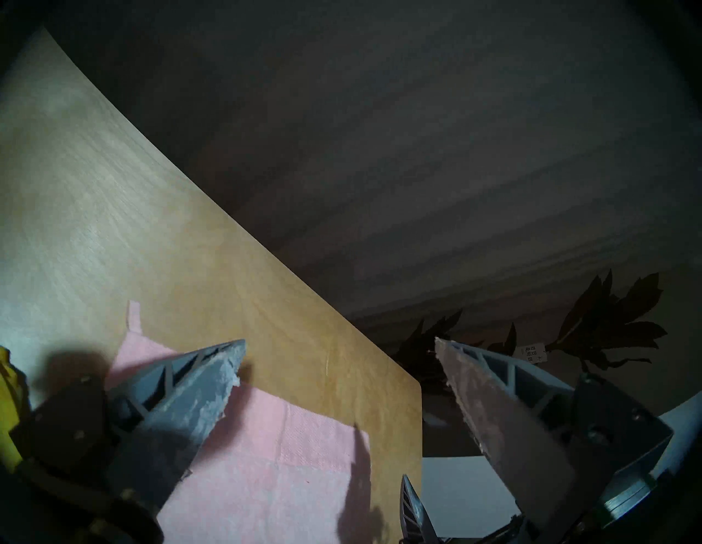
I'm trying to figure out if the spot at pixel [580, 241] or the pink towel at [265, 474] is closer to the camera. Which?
The pink towel at [265, 474].
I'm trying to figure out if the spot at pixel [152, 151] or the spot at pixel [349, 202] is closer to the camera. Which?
The spot at pixel [152, 151].
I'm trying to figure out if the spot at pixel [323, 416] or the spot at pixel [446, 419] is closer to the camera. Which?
The spot at pixel [323, 416].
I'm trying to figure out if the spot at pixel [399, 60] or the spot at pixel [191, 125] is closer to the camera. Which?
The spot at pixel [399, 60].
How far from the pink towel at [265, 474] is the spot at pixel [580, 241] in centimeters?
112.9 centimeters.
